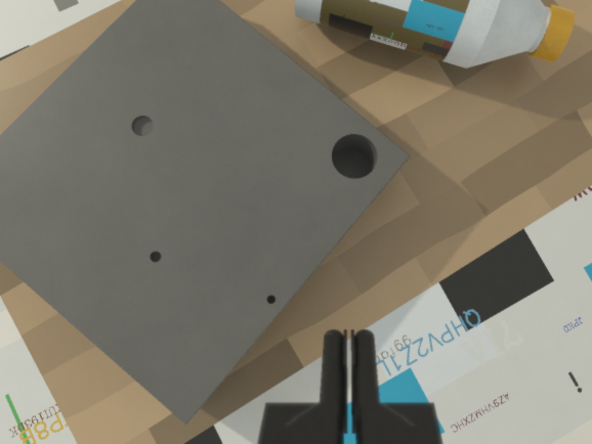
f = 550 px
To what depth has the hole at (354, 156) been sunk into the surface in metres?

approx. 0.031 m

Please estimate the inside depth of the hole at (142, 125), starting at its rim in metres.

approx. 0.003 m

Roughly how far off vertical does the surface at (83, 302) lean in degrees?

approx. 90°

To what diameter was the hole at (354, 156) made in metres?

approx. 0.025 m

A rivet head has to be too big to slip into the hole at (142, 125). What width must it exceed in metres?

approx. 0.011 m

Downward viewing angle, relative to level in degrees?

approx. 83°

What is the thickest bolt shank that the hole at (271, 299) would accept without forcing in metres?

approx. 0.004 m

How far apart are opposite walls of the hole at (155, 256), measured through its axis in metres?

approx. 0.006 m

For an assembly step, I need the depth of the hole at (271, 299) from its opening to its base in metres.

approx. 0.009 m

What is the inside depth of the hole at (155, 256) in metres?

approx. 0.006 m

